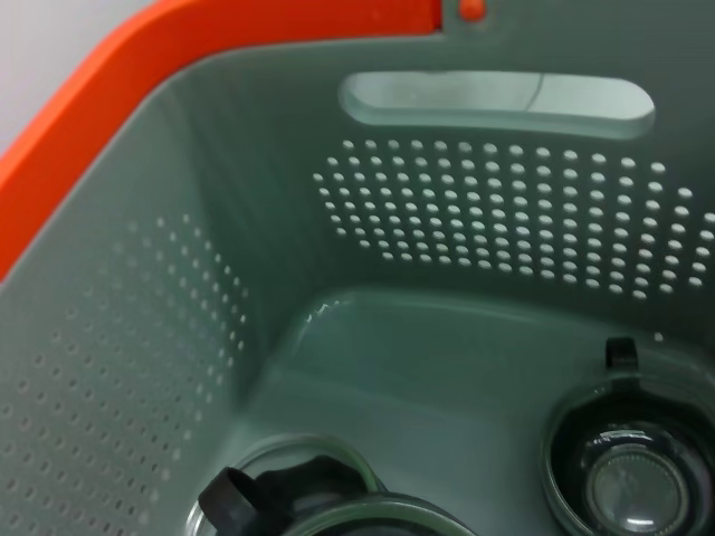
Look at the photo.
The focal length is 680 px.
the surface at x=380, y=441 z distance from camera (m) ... 0.335
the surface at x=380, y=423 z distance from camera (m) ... 0.340
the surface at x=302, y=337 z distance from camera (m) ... 0.378
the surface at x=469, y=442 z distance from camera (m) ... 0.324
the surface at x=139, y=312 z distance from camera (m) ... 0.280
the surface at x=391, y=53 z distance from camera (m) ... 0.243
